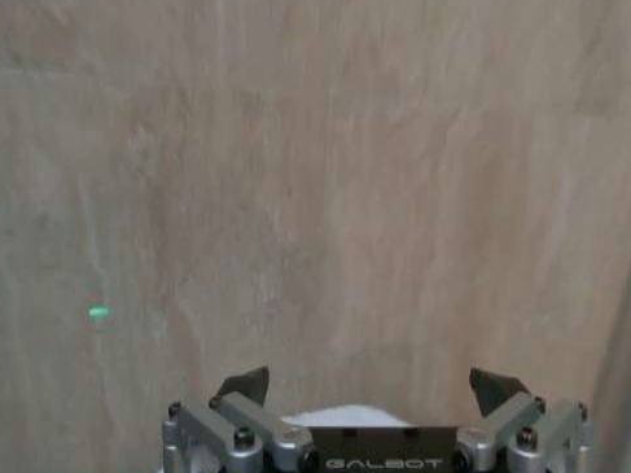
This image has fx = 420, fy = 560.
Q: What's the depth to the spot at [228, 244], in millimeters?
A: 273
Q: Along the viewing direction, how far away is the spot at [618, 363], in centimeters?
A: 34.1
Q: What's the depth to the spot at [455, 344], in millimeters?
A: 326
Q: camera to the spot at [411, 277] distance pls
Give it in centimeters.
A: 30.1
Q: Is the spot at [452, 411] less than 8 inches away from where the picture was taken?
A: no
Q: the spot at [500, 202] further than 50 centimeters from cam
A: no
